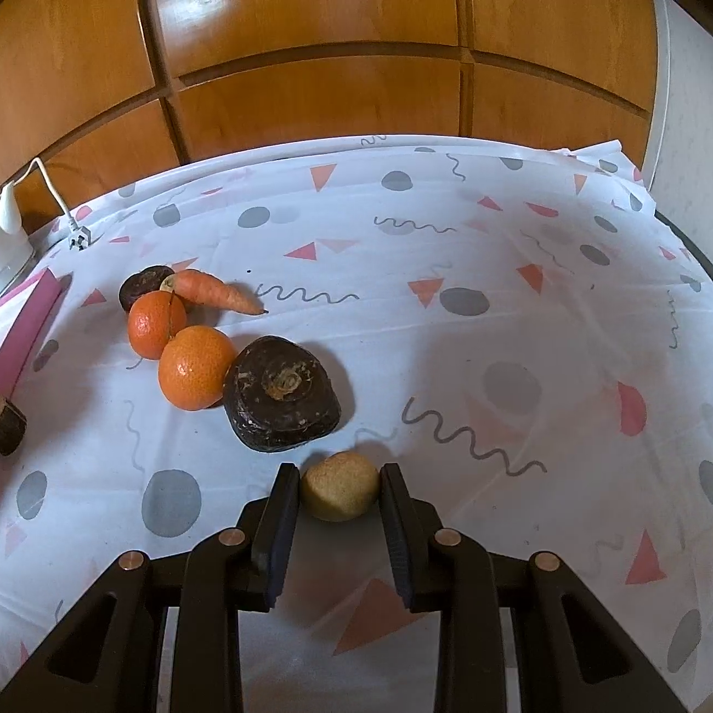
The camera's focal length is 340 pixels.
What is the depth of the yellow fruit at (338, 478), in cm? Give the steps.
Physical span ~ 2.4 cm
Edges: (335, 453), (345, 521)
Apparent span = sqrt((345 - 335)**2 + (521 - 453)**2) = 69 px
Depth = focal length * physical span / apparent span = 340 * 2.4 / 69 = 11.8 cm
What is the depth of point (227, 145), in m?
0.35
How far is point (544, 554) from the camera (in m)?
0.07
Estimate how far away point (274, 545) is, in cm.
7.7
